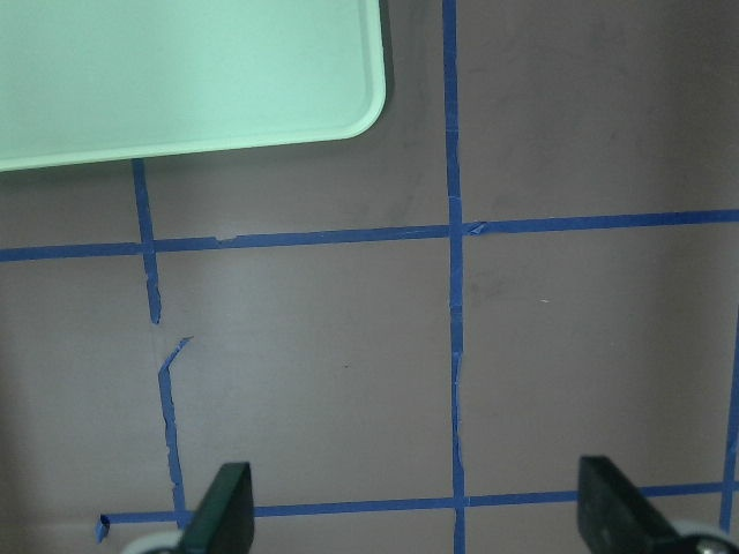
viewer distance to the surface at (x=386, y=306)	0.438 m
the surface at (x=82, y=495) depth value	0.467 m
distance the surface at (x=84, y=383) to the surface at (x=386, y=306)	0.260 m
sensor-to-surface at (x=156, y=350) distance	0.442 m
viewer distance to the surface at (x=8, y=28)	0.388 m
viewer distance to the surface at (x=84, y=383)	0.447 m
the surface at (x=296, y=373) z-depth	0.448 m
